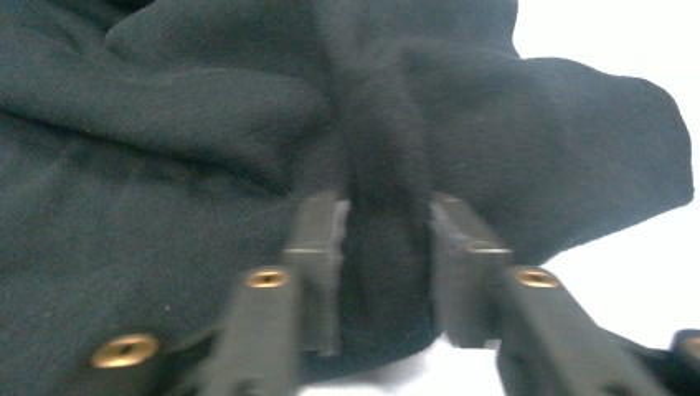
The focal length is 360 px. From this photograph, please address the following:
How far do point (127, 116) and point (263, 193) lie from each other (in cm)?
5.8

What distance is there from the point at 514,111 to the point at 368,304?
0.275 ft

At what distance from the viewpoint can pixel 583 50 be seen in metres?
0.183

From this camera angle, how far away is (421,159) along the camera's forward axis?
107mm

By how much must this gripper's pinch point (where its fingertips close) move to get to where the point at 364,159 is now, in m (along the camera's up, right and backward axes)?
(0.021, -0.004, -0.002)

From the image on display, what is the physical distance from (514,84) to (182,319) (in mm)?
133

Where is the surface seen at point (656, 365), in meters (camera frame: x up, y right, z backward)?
(-0.026, 0.048, -0.056)

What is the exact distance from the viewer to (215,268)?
0.099 meters

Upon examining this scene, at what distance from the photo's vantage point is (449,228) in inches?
3.17

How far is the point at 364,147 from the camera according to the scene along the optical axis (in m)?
0.116

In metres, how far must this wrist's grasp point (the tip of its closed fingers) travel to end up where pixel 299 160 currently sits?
0.038

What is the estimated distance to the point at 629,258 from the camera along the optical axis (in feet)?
0.392

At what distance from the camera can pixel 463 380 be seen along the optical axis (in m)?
0.094

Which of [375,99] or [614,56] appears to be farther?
[614,56]

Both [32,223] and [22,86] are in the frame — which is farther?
[22,86]

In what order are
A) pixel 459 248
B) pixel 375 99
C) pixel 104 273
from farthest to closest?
1. pixel 375 99
2. pixel 104 273
3. pixel 459 248

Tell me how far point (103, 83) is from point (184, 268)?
94 millimetres

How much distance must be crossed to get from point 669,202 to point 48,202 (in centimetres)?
19.7

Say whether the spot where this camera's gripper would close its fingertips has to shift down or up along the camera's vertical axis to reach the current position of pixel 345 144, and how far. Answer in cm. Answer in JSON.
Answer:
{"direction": "up", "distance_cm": 2.8}

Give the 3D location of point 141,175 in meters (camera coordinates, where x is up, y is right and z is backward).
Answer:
(0.008, -0.073, -0.126)

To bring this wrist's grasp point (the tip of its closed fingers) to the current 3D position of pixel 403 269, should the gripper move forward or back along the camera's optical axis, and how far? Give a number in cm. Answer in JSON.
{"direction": "back", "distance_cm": 2.1}

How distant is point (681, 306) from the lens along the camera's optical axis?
11.2 centimetres

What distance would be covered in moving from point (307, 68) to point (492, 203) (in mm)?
97

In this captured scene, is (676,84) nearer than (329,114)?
No

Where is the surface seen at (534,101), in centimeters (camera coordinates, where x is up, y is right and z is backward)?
(3.4, 6.4, -12.4)

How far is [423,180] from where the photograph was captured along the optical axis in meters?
0.102

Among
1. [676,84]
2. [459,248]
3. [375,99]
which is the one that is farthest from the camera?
[676,84]
